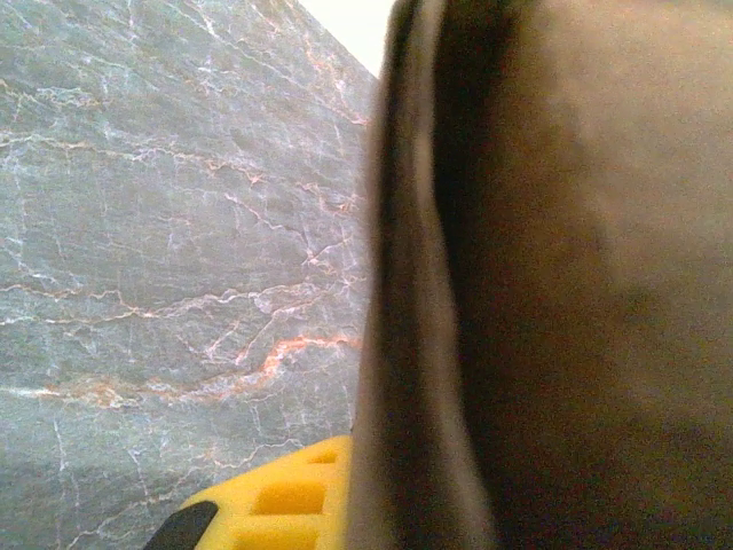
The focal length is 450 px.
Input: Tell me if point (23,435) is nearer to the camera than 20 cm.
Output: yes
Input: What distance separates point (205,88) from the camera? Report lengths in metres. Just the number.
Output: 0.235
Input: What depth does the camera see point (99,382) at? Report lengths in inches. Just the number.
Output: 6.0
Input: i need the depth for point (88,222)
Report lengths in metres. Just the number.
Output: 0.168
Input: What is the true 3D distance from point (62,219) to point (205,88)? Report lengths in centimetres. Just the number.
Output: 11.1
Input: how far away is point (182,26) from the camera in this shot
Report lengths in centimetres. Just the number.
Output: 23.8
